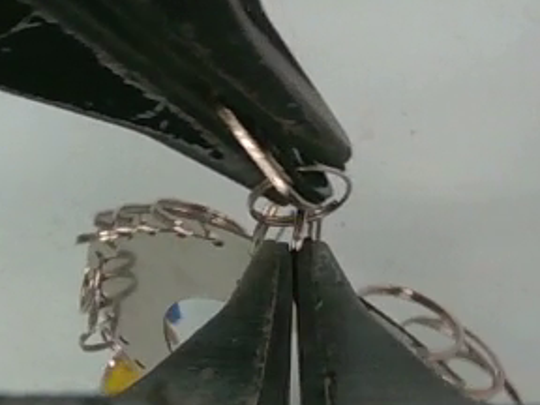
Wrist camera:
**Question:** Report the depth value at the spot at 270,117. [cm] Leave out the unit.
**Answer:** 12.2

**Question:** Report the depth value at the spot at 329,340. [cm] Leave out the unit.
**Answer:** 9.5

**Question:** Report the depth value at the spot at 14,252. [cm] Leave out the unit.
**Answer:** 38.6

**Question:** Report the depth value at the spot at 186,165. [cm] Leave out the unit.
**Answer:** 42.5

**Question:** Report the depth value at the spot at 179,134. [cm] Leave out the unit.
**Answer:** 11.8

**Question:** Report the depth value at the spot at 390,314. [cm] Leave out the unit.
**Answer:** 41.2

